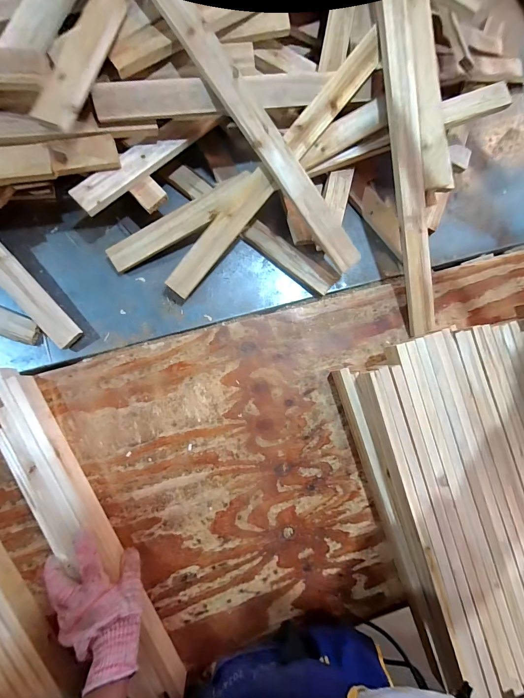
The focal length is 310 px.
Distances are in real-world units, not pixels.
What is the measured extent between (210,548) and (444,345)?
46.9 cm

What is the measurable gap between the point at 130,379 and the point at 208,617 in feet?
1.26

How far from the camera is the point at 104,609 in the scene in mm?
381

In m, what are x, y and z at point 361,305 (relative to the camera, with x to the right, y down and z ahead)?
(0.171, -0.074, 0.532)

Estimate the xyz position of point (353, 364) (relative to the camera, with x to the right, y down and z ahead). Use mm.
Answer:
(156, 26, 527)

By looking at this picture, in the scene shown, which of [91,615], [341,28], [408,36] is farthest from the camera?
[341,28]

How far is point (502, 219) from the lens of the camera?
0.60m

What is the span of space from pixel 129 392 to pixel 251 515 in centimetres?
27.1

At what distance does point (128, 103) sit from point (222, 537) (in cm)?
65.0

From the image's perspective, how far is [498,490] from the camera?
0.45m

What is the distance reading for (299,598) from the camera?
482 mm

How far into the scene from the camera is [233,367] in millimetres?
505

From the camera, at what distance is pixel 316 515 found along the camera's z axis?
49.6 cm

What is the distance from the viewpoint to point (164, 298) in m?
0.52

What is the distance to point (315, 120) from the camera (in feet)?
1.52

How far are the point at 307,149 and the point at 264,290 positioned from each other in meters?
0.23

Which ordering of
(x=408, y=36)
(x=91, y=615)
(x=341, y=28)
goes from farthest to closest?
1. (x=341, y=28)
2. (x=408, y=36)
3. (x=91, y=615)

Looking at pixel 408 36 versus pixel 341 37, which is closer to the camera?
pixel 408 36

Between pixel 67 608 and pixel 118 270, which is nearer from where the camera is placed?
pixel 67 608

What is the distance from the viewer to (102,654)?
1.203 feet

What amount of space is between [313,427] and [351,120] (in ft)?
1.59

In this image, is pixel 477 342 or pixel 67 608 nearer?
pixel 67 608

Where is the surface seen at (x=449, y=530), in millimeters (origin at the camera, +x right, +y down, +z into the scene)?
(263, 254, 435)
